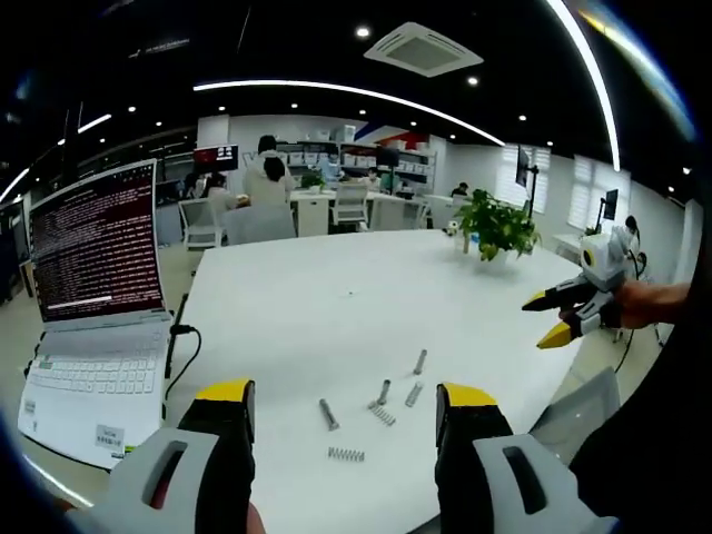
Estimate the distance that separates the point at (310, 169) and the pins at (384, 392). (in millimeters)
5566 mm
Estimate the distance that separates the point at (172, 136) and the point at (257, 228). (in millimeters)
5813 mm
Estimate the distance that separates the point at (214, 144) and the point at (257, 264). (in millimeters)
5617 mm
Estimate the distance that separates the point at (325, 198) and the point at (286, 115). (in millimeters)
3791 mm
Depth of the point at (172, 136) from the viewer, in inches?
152.1 in
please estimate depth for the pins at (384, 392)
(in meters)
0.344 m
